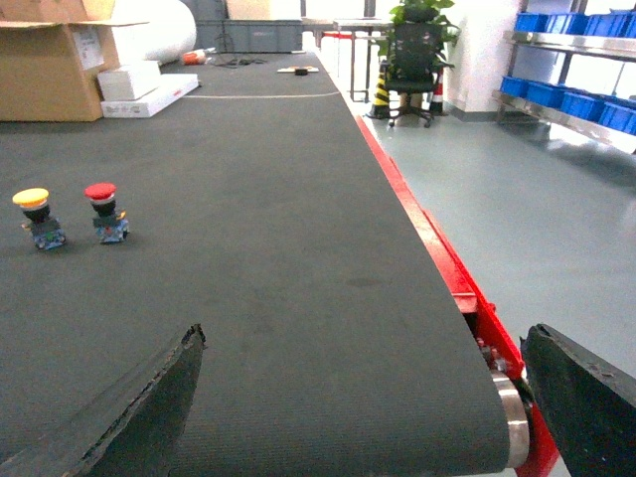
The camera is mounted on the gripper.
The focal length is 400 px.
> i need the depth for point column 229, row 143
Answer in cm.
roughly 97.6 cm
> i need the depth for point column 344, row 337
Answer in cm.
roughly 40.4 cm
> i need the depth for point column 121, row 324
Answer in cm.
roughly 41.8 cm
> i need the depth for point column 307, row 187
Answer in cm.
roughly 75.0 cm
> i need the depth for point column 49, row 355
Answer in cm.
roughly 38.4 cm
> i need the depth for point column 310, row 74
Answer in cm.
roughly 194.2 cm
